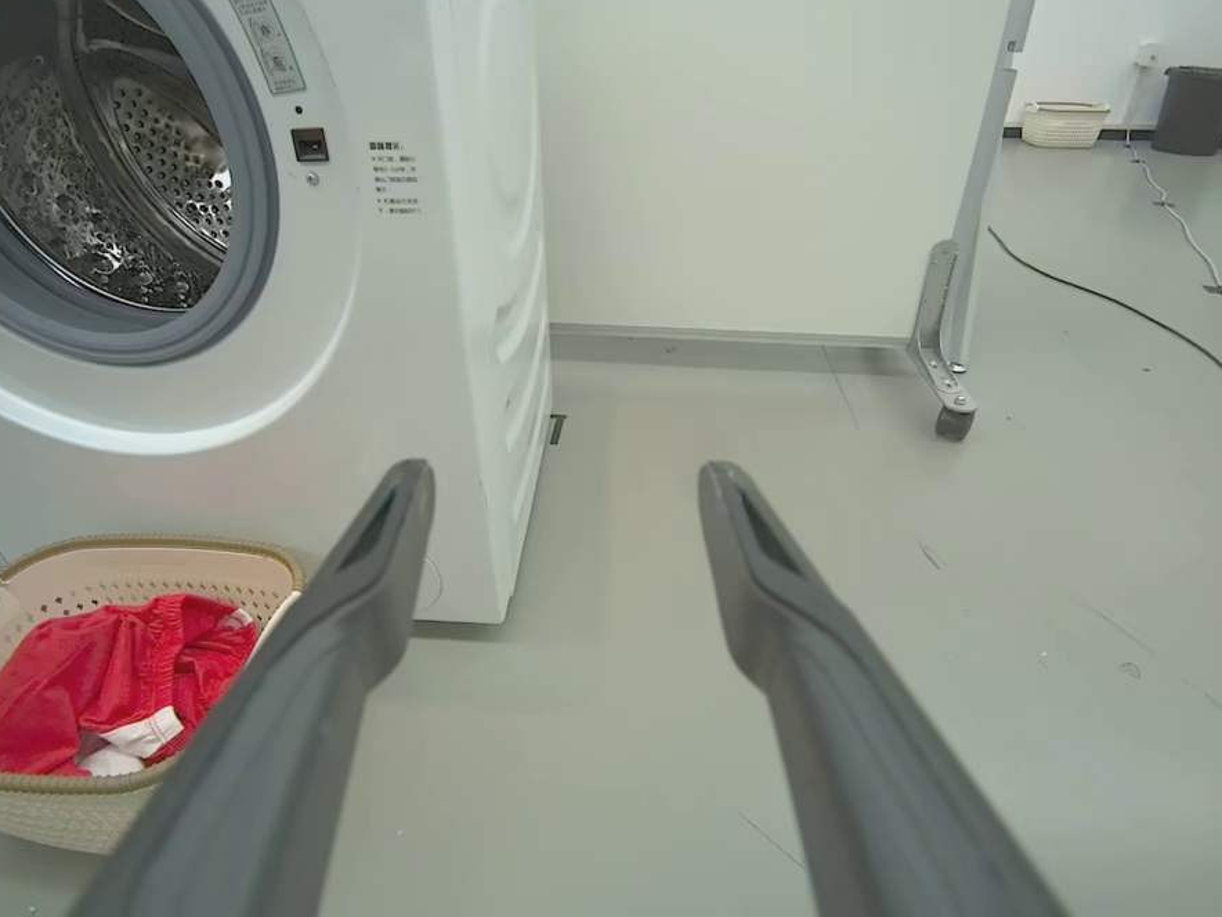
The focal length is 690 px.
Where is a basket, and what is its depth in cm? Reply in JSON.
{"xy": [1065, 123], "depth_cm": 243.5}
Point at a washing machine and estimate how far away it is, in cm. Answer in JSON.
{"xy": [130, 154], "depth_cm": 78.7}
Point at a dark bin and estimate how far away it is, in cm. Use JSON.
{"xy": [1206, 89], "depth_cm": 224.6}
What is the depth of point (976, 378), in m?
1.057
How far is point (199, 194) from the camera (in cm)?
81.8
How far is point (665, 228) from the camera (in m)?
0.976
